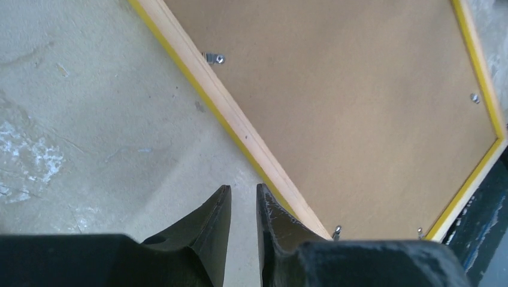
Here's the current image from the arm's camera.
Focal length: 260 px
### Which way should I jog the tool to line it up with the small metal clip located at (x=214, y=58), left or right?
Left.

### What is the remaining forward travel for the fingers to reach the small metal clip located at (x=214, y=58)?
About 108 mm.

